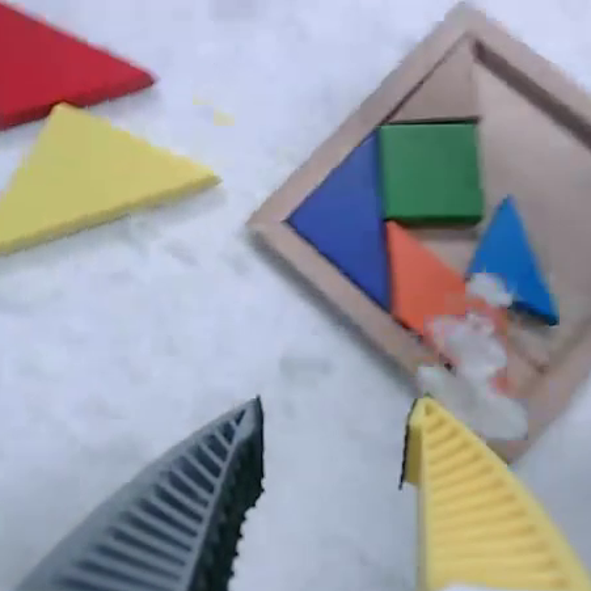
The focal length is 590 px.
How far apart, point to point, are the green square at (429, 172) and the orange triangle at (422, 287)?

roughly 3.7 cm

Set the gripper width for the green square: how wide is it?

roughly 3.1 cm

